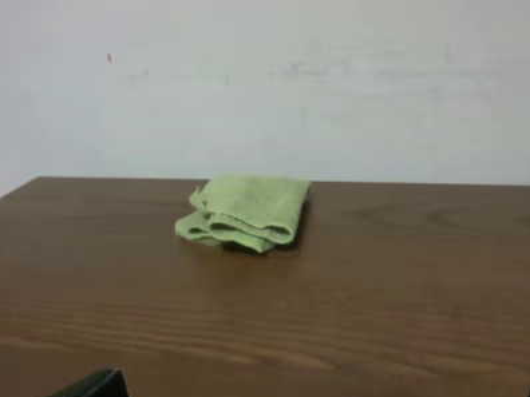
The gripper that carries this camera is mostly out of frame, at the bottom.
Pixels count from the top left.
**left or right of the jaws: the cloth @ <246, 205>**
left

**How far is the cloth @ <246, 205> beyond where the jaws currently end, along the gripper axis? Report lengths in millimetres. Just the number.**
376

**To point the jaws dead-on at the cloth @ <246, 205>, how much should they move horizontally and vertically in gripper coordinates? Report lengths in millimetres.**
84 to the left / 102 down

